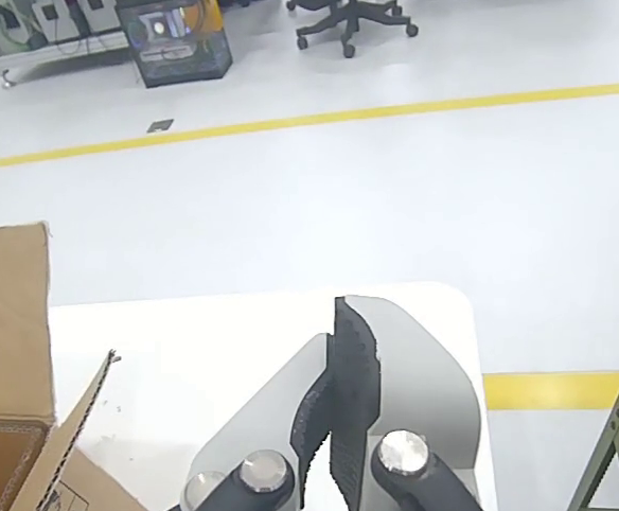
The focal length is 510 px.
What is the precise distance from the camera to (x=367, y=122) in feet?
5.77

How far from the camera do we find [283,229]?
144.0 cm

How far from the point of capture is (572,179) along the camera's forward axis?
4.537ft

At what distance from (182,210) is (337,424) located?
1.54m

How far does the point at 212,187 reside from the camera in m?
1.65

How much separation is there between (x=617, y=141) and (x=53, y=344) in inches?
61.74

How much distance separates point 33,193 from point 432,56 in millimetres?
1514

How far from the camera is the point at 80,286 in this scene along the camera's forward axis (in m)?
1.42

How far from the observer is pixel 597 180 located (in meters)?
1.36

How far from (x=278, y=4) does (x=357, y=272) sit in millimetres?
1972

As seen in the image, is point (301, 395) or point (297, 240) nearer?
point (301, 395)

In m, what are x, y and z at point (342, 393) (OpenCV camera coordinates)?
(0.006, 0.031, 0.111)

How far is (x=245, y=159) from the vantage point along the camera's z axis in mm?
1725

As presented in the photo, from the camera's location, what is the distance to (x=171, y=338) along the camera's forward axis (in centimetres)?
43.2

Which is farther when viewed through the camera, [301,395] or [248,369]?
[248,369]

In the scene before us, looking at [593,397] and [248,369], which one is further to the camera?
[593,397]

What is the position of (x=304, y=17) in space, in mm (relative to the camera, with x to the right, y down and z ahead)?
(-36, -1095, 2540)

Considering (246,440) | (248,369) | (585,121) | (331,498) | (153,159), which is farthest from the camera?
(153,159)

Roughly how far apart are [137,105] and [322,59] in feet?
2.48

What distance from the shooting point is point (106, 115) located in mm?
2148

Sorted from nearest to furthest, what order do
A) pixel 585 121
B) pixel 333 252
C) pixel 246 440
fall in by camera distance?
1. pixel 246 440
2. pixel 333 252
3. pixel 585 121

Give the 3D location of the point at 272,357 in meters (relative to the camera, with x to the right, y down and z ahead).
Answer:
(-0.033, 0.082, 0.399)

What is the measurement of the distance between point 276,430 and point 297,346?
30.9 centimetres
